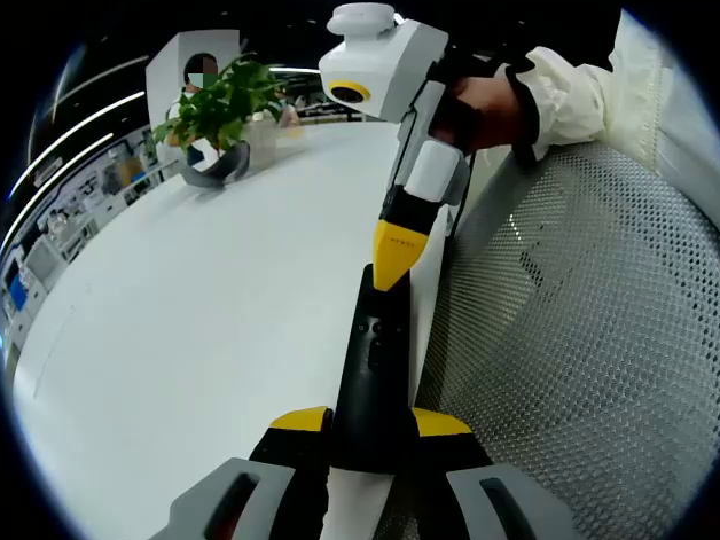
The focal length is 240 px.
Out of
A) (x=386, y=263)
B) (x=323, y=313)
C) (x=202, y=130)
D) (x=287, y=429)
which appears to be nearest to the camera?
(x=287, y=429)

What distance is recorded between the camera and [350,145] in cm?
64.2

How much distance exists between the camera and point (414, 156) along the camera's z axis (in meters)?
0.10

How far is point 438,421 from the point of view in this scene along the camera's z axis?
82 mm

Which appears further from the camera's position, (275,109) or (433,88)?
(275,109)

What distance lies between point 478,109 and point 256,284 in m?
0.22

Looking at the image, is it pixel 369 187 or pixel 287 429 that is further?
pixel 369 187

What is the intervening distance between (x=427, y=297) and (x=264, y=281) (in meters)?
0.14

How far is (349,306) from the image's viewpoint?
0.18 m

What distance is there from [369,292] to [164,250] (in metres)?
0.33

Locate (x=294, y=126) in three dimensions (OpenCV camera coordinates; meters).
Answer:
(-0.199, -0.428, 0.612)

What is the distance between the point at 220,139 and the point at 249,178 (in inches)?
5.76

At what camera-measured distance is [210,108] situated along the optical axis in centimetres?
38.4

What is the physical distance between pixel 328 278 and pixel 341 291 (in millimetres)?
21

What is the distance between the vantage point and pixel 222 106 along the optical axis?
1.280 feet

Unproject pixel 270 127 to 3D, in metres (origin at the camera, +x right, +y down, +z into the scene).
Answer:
(-0.227, -0.357, 0.501)

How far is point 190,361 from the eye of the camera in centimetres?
14.6

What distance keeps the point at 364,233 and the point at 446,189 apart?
0.508 feet

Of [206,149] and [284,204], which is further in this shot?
[206,149]

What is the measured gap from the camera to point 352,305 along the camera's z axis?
0.18 metres

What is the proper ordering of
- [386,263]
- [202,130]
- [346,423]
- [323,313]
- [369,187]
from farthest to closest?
[202,130] → [369,187] → [323,313] → [386,263] → [346,423]

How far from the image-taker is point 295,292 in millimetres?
198

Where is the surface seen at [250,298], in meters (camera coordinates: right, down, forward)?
(-0.096, 0.024, 0.195)
